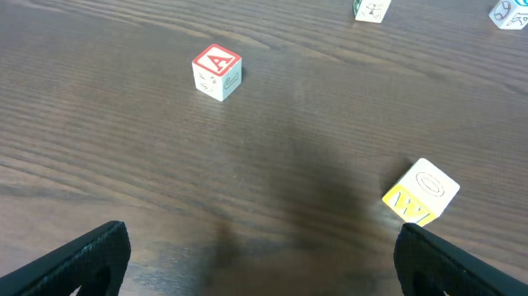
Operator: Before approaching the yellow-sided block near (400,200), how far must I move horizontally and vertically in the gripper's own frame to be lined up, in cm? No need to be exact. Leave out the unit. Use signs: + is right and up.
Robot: 9, -5
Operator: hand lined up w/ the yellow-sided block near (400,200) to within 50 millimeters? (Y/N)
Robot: N
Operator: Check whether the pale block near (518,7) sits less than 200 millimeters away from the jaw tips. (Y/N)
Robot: N
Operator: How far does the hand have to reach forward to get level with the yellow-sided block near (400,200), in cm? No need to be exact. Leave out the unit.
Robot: 9
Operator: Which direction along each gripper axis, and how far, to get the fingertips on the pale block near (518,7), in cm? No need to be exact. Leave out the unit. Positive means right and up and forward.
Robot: 29, 6, 28
